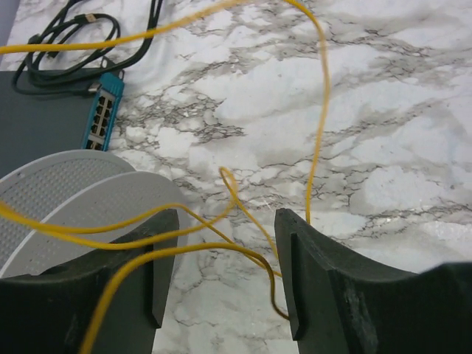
> From the camera's view, does putting your hand on the left side of the white perforated spool at column 41, row 184 and pushing move the white perforated spool at column 41, row 184 toward the marble at column 225, row 88? Return JSON.
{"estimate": "yes"}
> To tow the white perforated spool at column 41, row 184 closer to the centre of the photo, which side of it should the rope be tied to, left or right? Return JSON.
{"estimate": "right"}
> To focus on the marble at column 225, row 88 instead of the white perforated spool at column 41, row 184, should a photographer set the lens farther or nearer? Return JSON.
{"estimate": "farther"}
> Suppose the marble at column 225, row 88 and the white perforated spool at column 41, row 184 traded spots. Would the marble at column 225, row 88 then be nearer the camera than the white perforated spool at column 41, row 184? Return JSON.
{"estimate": "yes"}
